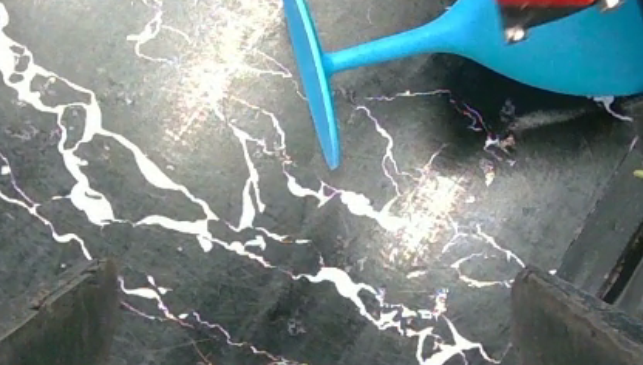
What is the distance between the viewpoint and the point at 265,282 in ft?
0.933

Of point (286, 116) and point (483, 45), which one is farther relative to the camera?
point (286, 116)

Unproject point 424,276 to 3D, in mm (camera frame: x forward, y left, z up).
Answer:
(289, -44, -40)

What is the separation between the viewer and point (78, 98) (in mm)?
279

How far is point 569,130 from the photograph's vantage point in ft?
0.960

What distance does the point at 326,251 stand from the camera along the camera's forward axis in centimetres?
28.6

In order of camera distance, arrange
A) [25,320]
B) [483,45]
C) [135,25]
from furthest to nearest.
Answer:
1. [135,25]
2. [483,45]
3. [25,320]

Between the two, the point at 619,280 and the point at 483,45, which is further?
the point at 619,280

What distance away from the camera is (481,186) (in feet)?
0.952

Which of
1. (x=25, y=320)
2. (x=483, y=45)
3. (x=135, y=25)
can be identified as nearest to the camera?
(x=25, y=320)

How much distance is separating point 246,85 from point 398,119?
66 millimetres

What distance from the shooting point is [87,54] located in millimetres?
279

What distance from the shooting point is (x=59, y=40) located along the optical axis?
27.8 centimetres

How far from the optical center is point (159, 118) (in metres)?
0.281

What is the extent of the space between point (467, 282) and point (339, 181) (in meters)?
0.071

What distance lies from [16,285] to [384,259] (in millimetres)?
155

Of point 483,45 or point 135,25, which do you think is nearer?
point 483,45

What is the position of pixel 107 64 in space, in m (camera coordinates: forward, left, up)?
(0.279, 0.089, 0.049)

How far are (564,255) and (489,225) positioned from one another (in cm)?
3.7

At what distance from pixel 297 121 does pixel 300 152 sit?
0.013 metres

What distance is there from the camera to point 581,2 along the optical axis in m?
0.116

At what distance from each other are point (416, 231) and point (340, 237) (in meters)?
0.033

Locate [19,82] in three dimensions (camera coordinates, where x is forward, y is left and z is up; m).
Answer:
(0.277, 0.126, 0.041)
